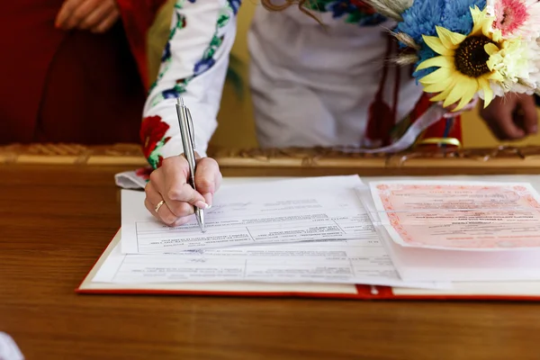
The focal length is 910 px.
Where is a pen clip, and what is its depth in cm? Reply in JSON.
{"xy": [191, 128], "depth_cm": 91.4}
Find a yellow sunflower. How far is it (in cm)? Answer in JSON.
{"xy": [462, 62], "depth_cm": 89.1}
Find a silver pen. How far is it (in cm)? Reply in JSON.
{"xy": [189, 151], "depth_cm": 89.7}
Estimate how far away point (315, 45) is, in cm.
127.8
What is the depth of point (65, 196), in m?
1.003
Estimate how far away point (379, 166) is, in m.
1.077
